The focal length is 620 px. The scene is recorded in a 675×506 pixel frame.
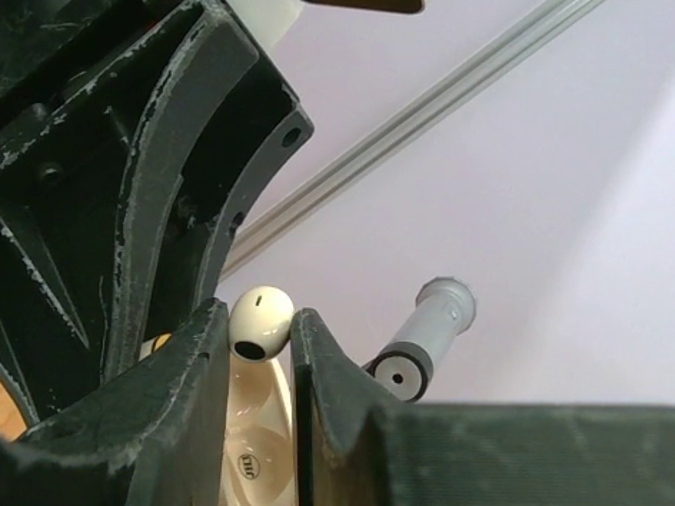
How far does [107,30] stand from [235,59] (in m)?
0.033

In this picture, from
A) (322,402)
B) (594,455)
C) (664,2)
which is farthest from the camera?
(664,2)

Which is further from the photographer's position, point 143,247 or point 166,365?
point 143,247

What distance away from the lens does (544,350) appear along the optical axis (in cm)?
63.4

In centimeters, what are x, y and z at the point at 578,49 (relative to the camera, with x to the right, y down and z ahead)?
(28.1, -24.0, 74.3)

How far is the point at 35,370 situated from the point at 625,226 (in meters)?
0.614

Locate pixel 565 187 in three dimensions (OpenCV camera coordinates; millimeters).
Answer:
(245, -71, 687)

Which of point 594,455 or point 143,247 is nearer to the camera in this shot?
point 594,455

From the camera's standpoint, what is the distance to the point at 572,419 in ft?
0.116

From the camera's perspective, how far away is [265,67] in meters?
0.171

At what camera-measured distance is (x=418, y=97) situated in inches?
31.91

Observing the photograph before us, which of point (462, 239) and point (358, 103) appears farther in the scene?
point (358, 103)

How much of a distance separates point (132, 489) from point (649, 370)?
0.603 meters

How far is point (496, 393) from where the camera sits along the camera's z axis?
64.2 cm

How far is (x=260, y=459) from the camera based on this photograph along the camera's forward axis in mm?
149

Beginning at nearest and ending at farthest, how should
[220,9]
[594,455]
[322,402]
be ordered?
[594,455], [322,402], [220,9]

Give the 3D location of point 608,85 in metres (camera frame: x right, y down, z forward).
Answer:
(0.300, -0.188, 0.708)

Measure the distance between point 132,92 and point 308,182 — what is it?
0.713 m

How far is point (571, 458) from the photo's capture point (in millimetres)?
34

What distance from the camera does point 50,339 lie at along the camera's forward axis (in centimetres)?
14.8

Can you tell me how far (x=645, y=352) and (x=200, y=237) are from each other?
53.0 cm

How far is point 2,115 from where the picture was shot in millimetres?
148

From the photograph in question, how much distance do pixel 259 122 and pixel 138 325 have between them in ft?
0.231
